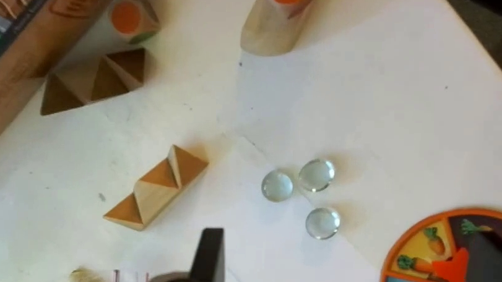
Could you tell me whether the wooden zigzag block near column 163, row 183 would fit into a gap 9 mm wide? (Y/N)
N
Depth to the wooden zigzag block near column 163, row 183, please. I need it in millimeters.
~255 mm
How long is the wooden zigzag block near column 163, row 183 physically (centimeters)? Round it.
~6 cm
